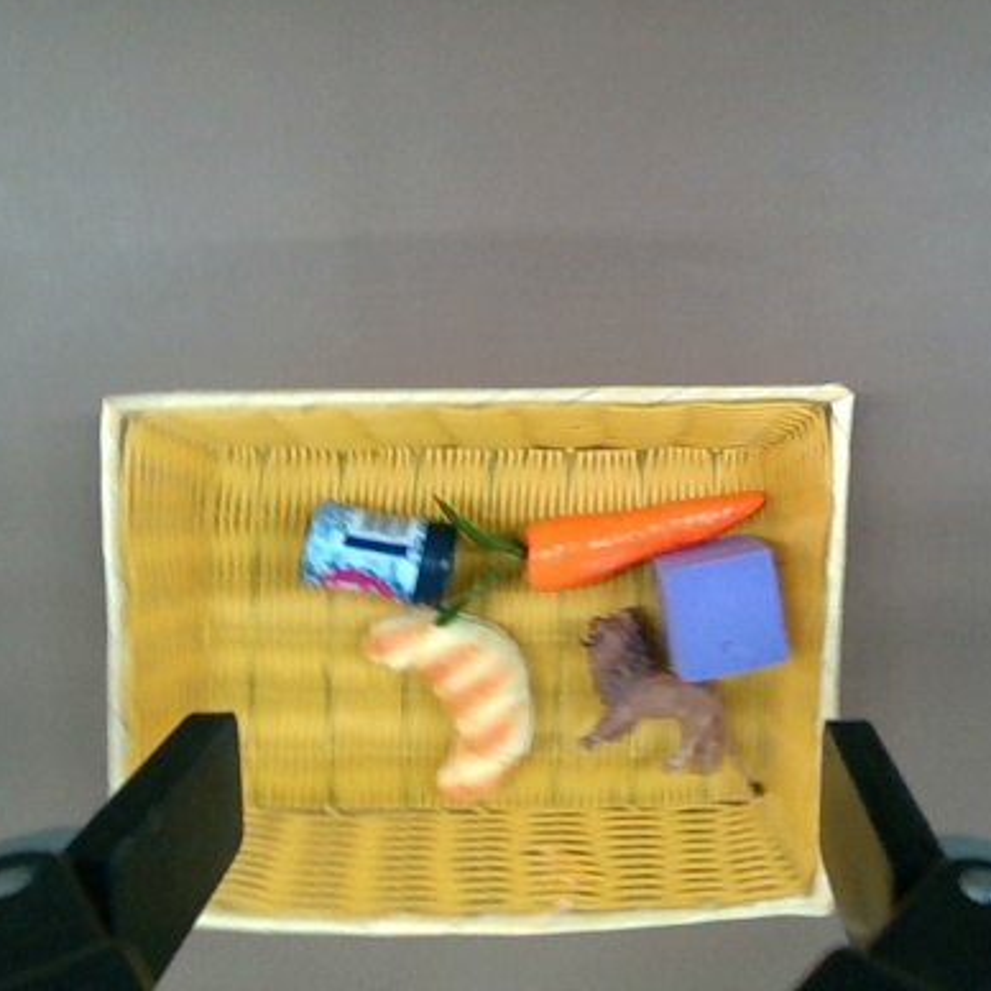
claw tip to the basket at <596, 839> distance (cm): 44.3
